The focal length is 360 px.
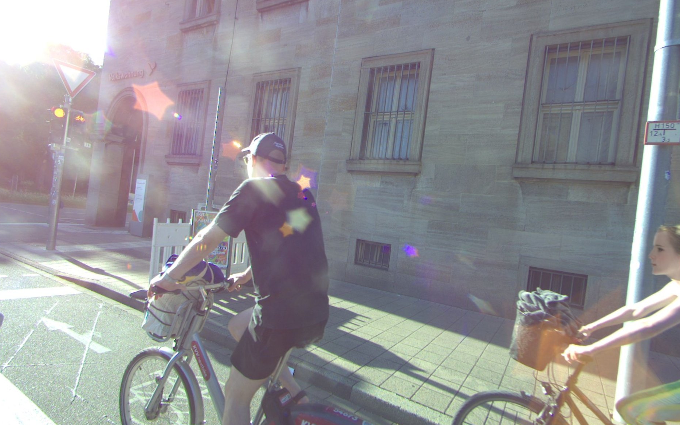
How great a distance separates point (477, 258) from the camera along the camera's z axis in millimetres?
6465

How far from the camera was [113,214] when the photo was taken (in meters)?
14.1

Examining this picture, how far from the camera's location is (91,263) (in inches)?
292

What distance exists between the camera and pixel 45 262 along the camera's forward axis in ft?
23.8

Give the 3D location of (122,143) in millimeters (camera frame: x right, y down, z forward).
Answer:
(-8448, -2589, 14107)

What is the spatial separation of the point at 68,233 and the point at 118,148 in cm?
422

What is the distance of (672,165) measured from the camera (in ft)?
10.0

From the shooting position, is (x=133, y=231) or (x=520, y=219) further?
(x=133, y=231)

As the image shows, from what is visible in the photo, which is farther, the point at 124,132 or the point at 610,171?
the point at 124,132

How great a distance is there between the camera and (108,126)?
45.0ft

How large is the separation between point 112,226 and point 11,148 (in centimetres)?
3665

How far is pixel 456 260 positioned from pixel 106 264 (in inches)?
279

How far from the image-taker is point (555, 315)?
574 cm

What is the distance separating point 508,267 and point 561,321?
3.61ft

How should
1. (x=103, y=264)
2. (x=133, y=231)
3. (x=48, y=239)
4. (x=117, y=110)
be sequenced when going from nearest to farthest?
(x=103, y=264), (x=48, y=239), (x=133, y=231), (x=117, y=110)

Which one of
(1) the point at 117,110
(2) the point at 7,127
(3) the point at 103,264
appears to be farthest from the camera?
(2) the point at 7,127

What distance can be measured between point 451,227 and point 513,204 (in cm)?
113

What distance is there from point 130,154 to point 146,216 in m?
4.74

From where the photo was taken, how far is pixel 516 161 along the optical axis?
20.6 ft

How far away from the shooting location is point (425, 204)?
703 cm

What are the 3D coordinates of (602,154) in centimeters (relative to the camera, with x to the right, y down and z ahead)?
(413, -87, 566)

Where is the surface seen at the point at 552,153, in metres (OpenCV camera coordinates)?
(3.70, -0.99, 6.26)

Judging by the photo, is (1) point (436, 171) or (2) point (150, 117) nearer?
(1) point (436, 171)
